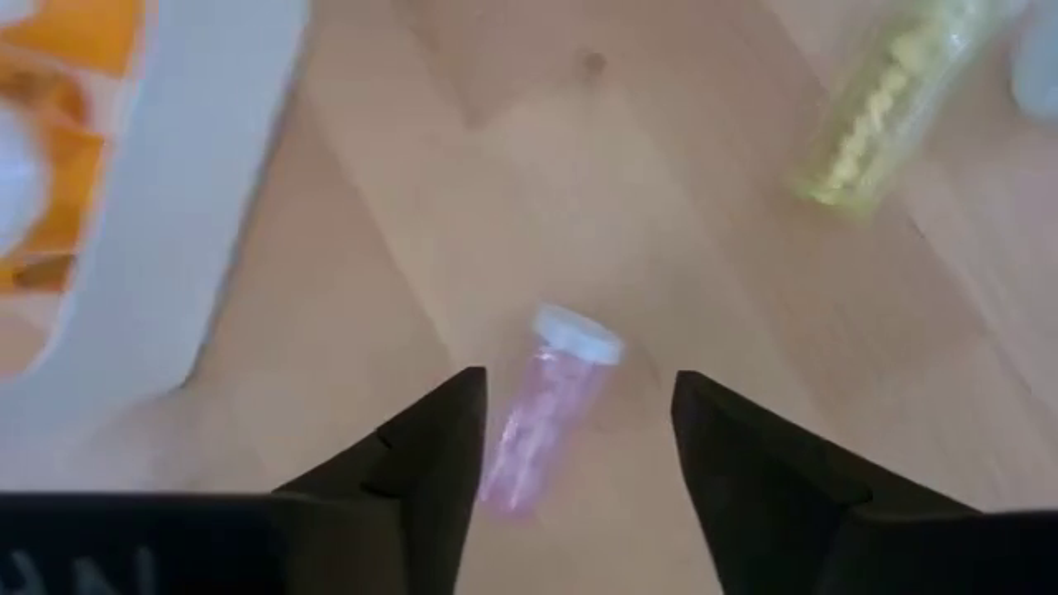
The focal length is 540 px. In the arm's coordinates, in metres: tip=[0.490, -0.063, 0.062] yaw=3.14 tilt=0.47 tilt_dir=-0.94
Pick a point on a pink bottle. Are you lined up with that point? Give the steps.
Pink bottle: at (579, 347)
Spot straight below the gripper: (623, 369)
Error right in the picture ≈ -0.014 m
Error up in the picture ≈ 0.007 m
Picture right, in the arm's axes = (cos(yaw), sin(yaw)) = (cos(3.14), sin(3.14)) = (-1.000, 0.002)
Picture up, in the arm's axes = (-sin(yaw), cos(yaw)) = (-0.002, -1.000)
Move = error right × picture right + error up × picture up = -0.014 × (-1.000, 0.002) + 0.007 × (-0.002, -1.000) = (0.014, -0.007) m
Goal = tip + move = (0.490, -0.063) + (0.014, -0.007) = (0.504, -0.070) m
Distance to move = √(0.014² + (-0.007)²) = 0.016 m
Lined up (within 0.02 m)? 0.016 < 0.02, so yes
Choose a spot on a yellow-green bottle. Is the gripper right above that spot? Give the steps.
Yellow-green bottle: at (934, 33)
Spot straight below the gripper: (623, 369)
Error right in the picture ≈ 0.079 m
Error up in the picture ≈ 0.085 m
Picture right, in the arm's axes = (cos(yaw), sin(yaw)) = (cos(3.14), sin(3.14)) = (-1.000, 0.002)
Picture up, in the arm's axes = (-sin(yaw), cos(yaw)) = (-0.002, -1.000)
Move = error right × picture right + error up × picture up = 0.079 × (-1.000, 0.002) + 0.085 × (-0.002, -1.000) = (-0.079, -0.085) m
Goal = tip + move = (0.490, -0.063) + (-0.079, -0.085) = (0.411, -0.148) m
Distance to move = √((-0.079)² + (-0.085)²) = 0.116 m
Lined up (within 0.02 m)? 0.116 ≥ 0.02, so no
